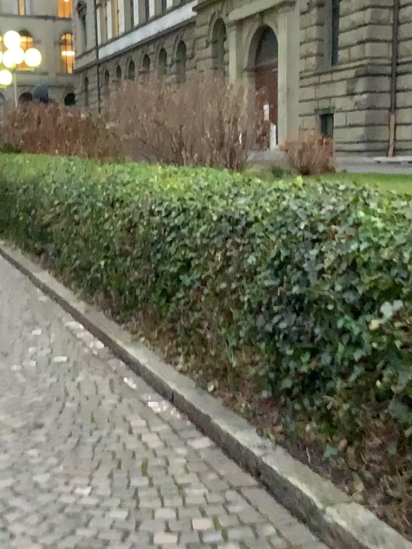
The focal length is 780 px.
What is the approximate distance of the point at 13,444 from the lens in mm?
3897

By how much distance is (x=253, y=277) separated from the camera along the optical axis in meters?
4.28

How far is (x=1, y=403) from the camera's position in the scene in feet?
14.8

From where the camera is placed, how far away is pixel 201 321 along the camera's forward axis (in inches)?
194

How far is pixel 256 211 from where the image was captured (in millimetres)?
4600

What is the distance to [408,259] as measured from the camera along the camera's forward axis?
318 centimetres

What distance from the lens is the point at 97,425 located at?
4.15 m

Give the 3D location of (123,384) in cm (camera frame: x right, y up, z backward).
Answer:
(-51, -68, -487)

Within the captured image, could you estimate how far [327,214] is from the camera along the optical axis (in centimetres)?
401

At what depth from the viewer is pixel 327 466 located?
3.35 m

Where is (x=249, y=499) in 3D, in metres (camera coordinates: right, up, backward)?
(0.18, -0.93, -3.26)

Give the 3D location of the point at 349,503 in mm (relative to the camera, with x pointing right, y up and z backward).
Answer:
(544, -867, -2990)
